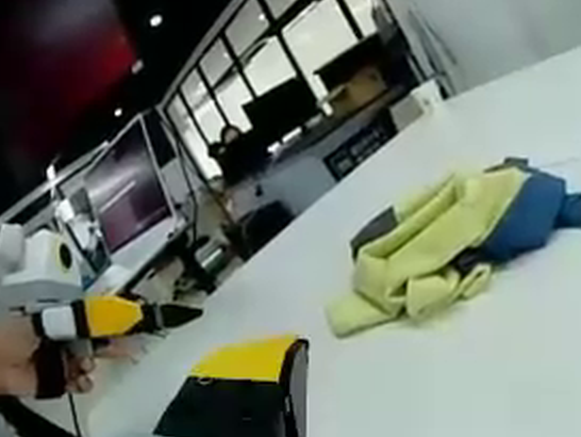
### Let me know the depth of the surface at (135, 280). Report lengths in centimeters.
83.1

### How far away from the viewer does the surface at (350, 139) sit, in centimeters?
254.5

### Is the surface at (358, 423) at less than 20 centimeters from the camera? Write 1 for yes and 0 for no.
0

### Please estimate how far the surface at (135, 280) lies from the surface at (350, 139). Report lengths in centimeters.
192.1

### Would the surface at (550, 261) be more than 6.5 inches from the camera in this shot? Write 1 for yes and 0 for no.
1

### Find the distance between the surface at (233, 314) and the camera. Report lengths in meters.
0.667

